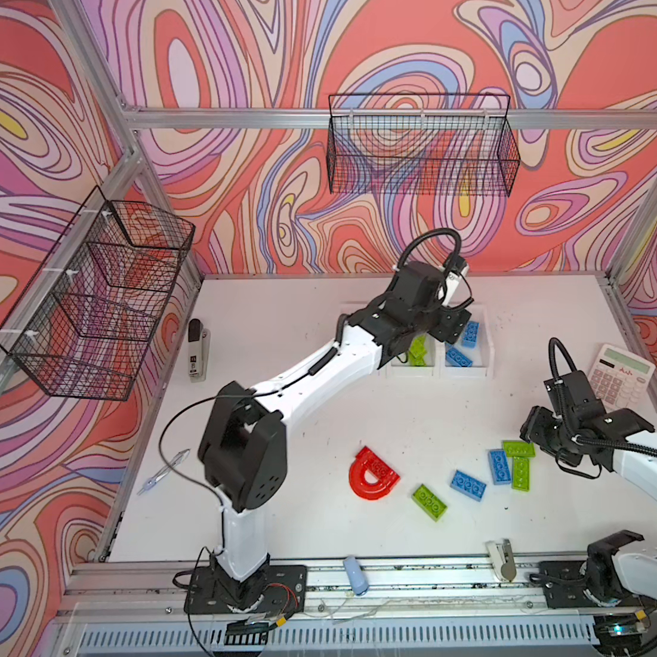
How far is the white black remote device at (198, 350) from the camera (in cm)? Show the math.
Real span: about 16.1 cm
Opposite edges: (198, 317), (198, 382)
Span in pixels = 382 - 317 = 65 px
Focal length: about 440 px
Depth = focal length * real span / span in pixels = 440 * 16.1 / 65 = 109.0 cm
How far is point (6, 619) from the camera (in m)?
0.63
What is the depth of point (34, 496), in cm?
68.9
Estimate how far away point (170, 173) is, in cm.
102.8
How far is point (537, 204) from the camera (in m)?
1.12
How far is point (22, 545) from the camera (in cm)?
66.6
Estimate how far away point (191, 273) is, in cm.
123.2
